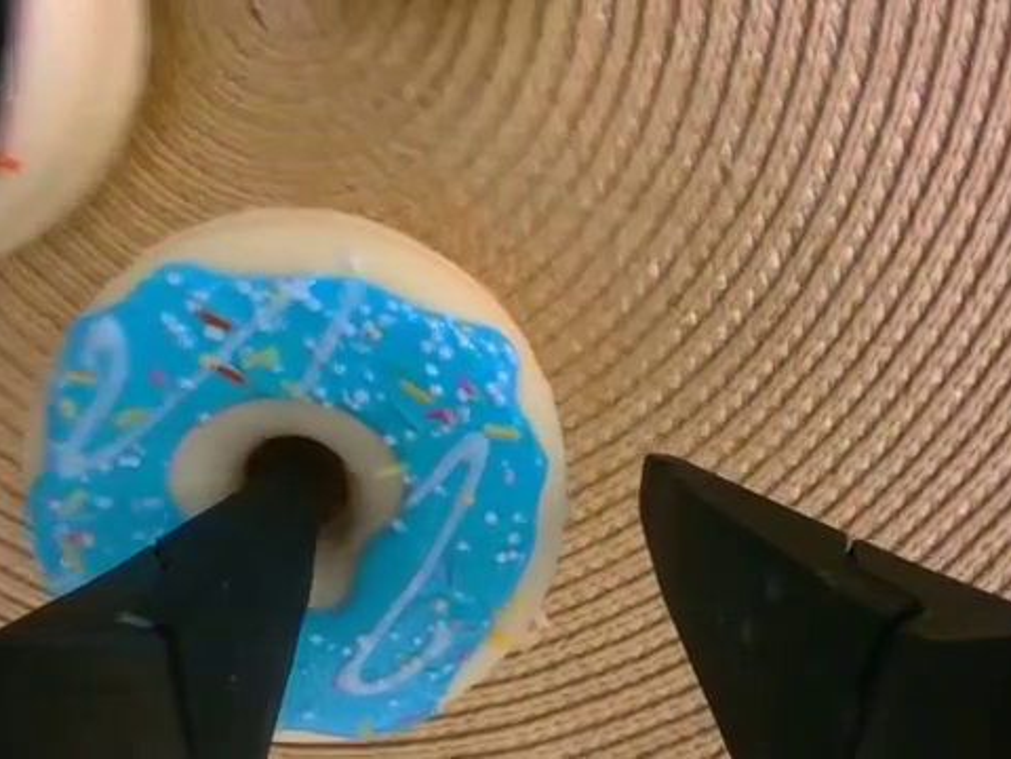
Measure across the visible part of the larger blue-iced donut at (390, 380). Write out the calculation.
True size ≈ 7.4 cm
Edge pixels: (80, 316), (538, 613)
Size in the image = √((538 - 80)² + (613 - 316)²) = 546 px
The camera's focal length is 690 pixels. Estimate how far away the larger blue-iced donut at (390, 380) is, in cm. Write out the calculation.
Depth = focal length × true size / size in the image = 690 × 7.4 / 546 = 9.4 cm
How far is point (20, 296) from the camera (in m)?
0.118
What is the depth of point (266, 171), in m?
0.113
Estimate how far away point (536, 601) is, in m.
0.097
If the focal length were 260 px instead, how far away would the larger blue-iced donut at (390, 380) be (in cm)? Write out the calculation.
Depth = focal length × true size / size in the image = 260 × 7.4 / 546 = 3.5 cm
